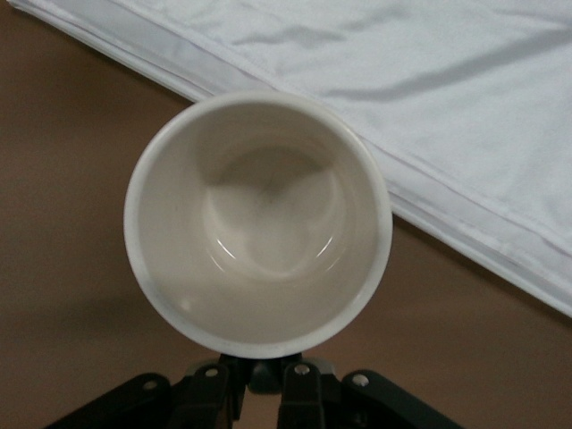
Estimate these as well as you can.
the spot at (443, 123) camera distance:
25.6 cm
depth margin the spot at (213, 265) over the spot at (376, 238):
4.8 cm
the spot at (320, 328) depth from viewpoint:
12.4 cm
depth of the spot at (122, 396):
10.3 cm
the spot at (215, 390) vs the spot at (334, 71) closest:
the spot at (215, 390)
